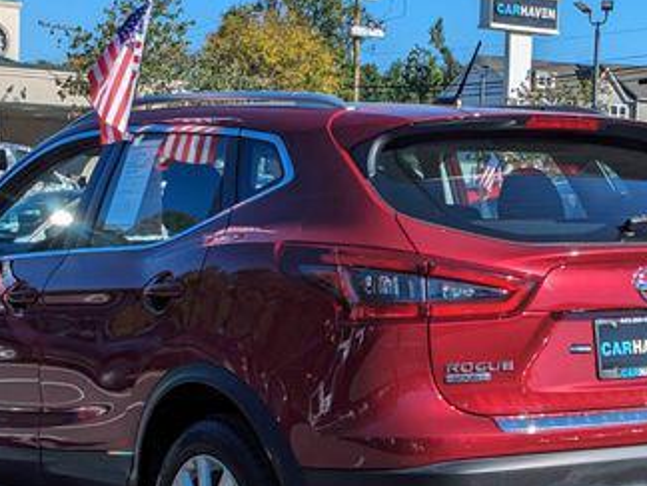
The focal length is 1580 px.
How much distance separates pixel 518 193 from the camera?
16.2 feet

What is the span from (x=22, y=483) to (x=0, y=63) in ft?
165

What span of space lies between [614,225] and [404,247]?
0.79 meters

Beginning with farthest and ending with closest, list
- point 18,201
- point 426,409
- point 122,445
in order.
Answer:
point 18,201 → point 122,445 → point 426,409

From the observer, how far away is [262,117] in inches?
212

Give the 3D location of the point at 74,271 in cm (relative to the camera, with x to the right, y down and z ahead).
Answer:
(-92, 10, 588)

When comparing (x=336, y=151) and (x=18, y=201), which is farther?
(x=18, y=201)

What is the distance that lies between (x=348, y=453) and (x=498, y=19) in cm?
7110

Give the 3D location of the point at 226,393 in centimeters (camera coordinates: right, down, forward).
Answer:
(-30, 47, 494)

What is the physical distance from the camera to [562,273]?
4.68m

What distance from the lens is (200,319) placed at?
5.15m

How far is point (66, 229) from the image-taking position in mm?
6133

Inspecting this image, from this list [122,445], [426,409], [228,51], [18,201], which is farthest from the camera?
[228,51]

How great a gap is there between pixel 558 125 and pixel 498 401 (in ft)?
3.52

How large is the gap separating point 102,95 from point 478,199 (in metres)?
2.02

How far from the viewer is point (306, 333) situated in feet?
15.4

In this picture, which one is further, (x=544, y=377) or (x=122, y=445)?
(x=122, y=445)

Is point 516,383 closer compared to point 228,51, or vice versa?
point 516,383

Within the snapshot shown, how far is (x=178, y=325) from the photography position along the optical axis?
525 cm

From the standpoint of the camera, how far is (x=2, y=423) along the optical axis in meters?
6.29

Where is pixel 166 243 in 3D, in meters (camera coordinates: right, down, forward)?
(-0.54, 0.00, 5.47)

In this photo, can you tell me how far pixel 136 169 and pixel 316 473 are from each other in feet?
5.69

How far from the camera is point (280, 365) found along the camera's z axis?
187 inches
